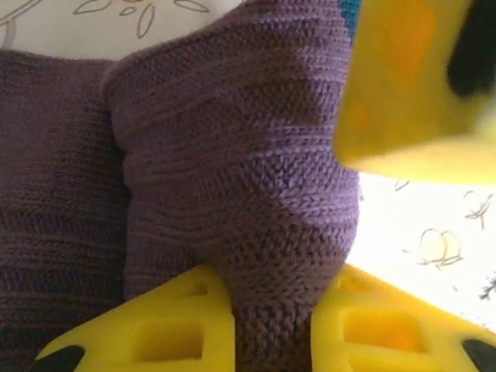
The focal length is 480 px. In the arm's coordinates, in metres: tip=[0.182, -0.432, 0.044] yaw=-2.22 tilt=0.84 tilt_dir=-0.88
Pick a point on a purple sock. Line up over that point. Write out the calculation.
Purple sock: pixel (235, 140)
Spot straight below the gripper: (272, 290)
Gap right in the picture ~ -0.012 m
Gap up in the picture ~ 0.024 m
Picture right, in the arm's axes = (cos(yaw), sin(yaw)) = (cos(-2.22), sin(-2.22)) = (-0.605, -0.797)
Picture up, in the arm's axes = (-sin(yaw), cos(yaw)) = (0.797, -0.605)
Move = gap right * picture right + gap up * picture up = -0.012 * (-0.605, -0.797) + 0.024 * (0.797, -0.605) = (0.026, -0.005) m
Target = tip + move = (0.182, -0.432) + (0.026, -0.005) = (0.208, -0.437) m
Length of the move = sqrt(0.026**2 + (-0.005)**2) = 0.026 m
Lined up to begin with (within 0.02 m)? 0.026 >= 0.02, so no
